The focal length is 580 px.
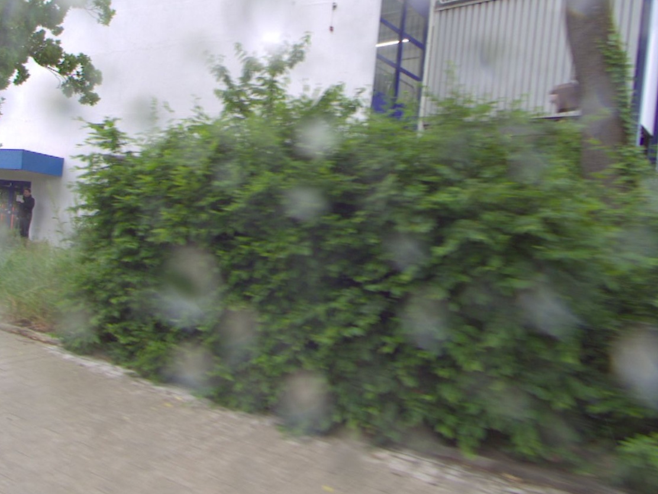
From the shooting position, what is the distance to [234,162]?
5.03 meters

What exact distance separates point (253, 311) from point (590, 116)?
108 inches

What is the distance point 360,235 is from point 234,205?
1077mm

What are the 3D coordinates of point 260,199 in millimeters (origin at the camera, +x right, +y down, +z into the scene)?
(-564, -371, 4743)

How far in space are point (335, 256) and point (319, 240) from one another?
174 mm

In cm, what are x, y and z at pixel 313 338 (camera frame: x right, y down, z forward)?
(-12, 67, 450)

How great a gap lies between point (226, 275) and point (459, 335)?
1943 millimetres

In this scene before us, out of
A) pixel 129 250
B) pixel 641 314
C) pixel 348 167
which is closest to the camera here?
pixel 348 167

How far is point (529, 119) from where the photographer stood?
465cm

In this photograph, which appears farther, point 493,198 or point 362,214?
point 362,214

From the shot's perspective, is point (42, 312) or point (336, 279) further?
point (42, 312)

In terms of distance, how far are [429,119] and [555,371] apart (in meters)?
1.99

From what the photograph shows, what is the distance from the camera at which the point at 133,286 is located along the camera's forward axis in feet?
17.6

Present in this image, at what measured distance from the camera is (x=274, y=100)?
5.19 metres

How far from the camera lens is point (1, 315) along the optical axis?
21.5ft

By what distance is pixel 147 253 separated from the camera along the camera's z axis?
207 inches

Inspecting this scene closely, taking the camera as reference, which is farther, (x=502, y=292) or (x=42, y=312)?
(x=42, y=312)

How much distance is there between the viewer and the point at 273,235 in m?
4.72

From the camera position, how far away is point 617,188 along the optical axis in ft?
19.9

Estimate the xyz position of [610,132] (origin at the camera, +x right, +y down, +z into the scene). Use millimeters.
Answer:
(2898, -1137, 6478)

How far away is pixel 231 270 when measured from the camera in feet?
15.9

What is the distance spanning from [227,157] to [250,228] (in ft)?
2.09

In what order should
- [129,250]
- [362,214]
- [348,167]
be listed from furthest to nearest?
[129,250] > [348,167] > [362,214]
